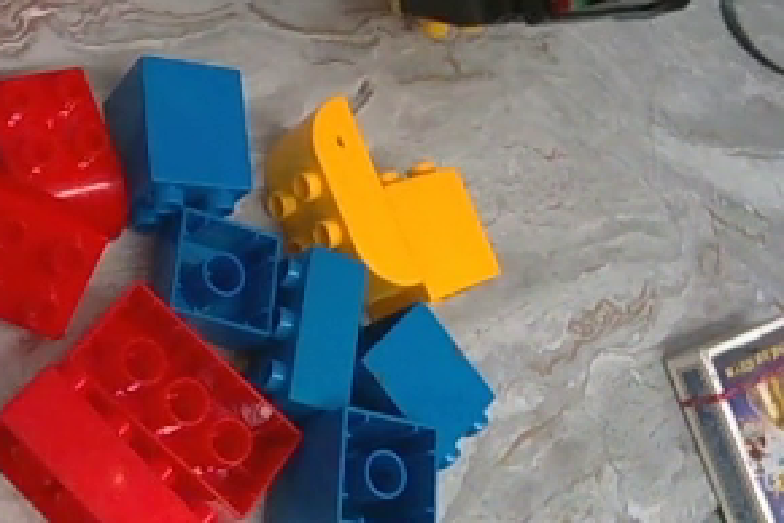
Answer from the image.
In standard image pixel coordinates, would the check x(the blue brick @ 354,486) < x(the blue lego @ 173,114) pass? no
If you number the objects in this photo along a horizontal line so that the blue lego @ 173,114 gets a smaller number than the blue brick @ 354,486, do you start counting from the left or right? left
